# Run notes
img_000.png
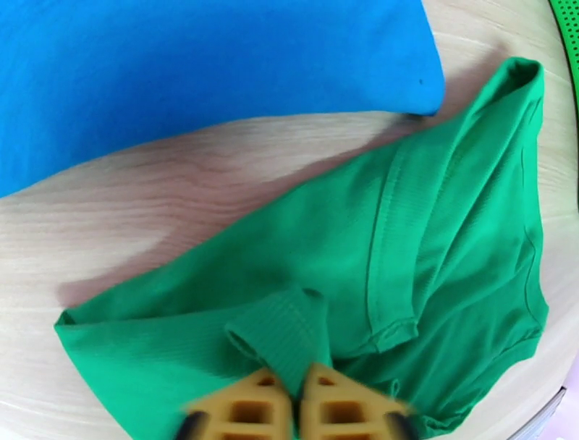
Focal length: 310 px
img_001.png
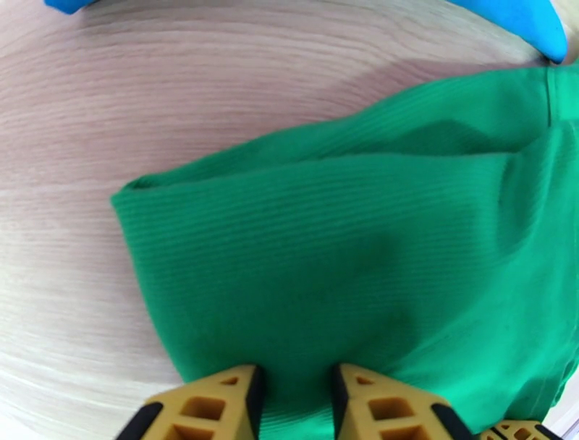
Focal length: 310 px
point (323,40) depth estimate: 8.2cm
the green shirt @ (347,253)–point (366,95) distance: 5.0cm
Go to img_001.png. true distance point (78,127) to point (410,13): 12.3cm
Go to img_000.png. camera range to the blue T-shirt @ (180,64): 8.9cm
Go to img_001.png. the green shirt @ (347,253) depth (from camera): 7.8cm
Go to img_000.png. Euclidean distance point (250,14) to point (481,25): 15.9cm
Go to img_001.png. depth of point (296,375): 8.6cm
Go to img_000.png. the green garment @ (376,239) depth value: 12.4cm
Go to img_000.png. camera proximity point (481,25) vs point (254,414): Point (254,414)
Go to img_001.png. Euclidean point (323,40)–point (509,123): 7.9cm
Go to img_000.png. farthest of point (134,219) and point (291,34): Point (134,219)
